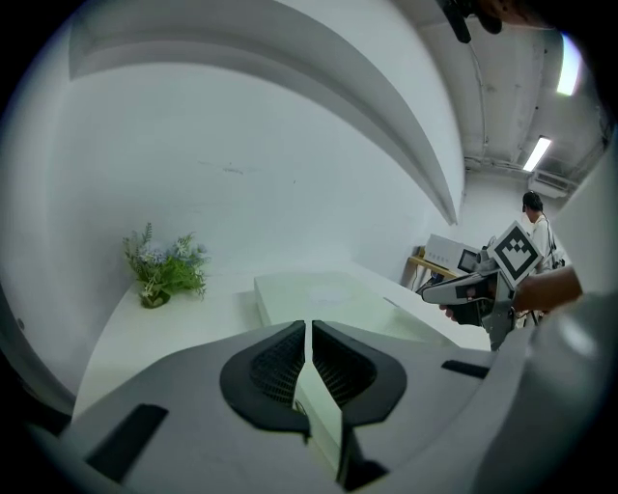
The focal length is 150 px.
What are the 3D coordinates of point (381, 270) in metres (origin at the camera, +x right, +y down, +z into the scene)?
(0.498, 0.163, 0.933)

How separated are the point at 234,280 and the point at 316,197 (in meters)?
0.36

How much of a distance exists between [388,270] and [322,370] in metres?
1.09

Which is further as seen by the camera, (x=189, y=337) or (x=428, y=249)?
(x=428, y=249)

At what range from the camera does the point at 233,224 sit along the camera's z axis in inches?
13.93

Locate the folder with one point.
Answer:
(329, 293)

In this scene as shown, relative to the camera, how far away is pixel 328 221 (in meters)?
0.53

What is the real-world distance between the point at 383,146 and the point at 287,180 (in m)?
0.57

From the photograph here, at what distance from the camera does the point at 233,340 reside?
7.3 centimetres

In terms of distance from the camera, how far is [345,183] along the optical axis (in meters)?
0.53

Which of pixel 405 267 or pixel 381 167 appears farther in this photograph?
pixel 405 267

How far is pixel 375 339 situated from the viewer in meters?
0.07

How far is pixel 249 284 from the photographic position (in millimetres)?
365

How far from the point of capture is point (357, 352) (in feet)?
0.20

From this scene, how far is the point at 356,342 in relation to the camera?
2.86 inches

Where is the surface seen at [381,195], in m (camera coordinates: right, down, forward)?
(0.375, -0.268, 0.685)

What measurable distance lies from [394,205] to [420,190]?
0.52 m

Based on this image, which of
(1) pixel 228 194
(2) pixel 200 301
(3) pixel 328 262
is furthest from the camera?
(3) pixel 328 262
